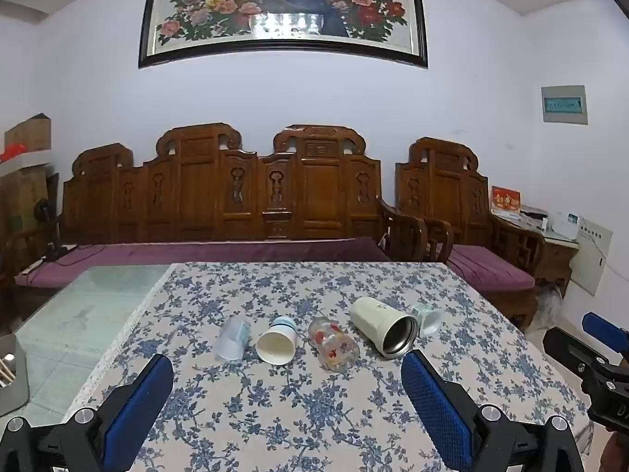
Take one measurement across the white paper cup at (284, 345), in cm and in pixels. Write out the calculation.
Actual size ≈ 6.6 cm
Edge pixels: (266, 330), (294, 354)
Size in the image = sqrt((294 - 266)^2 + (354 - 330)^2) = 37 px
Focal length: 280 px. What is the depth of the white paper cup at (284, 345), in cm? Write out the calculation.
Distance = focal length * actual size / size in the image = 280 * 6.6 / 37 = 49.9 cm
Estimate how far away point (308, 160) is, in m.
1.503
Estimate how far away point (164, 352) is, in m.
0.519
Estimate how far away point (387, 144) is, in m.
1.494
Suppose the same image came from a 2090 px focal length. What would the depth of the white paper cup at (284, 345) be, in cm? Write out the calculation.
Distance = focal length * actual size / size in the image = 2090 * 6.6 / 37 = 372.8 cm
